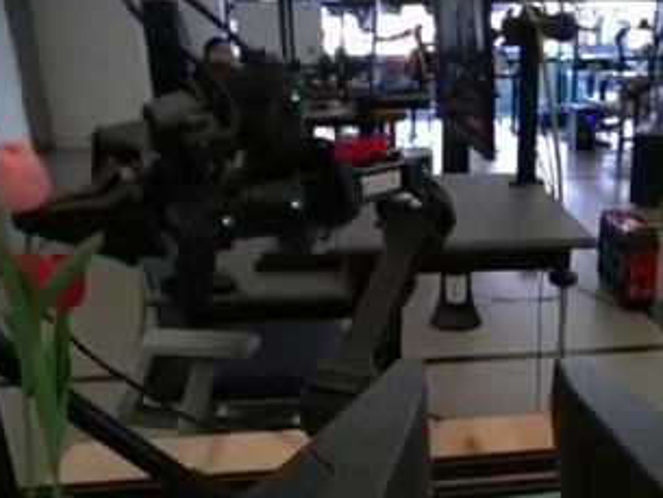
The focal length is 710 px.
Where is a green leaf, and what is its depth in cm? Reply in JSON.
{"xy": [85, 251], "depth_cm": 47.2}
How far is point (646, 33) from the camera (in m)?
5.353
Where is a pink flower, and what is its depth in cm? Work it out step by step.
Location: (18, 177)
Edges: (2, 147), (32, 207)
Span in the image = sqrt((32 - 2)^2 + (207 - 147)^2) = 67 px
Physical span: about 4.1 cm
Depth = focal length * physical span / span in the image = 710 * 4.1 / 67 = 43.4 cm
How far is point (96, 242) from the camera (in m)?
0.469
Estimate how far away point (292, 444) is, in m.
0.868
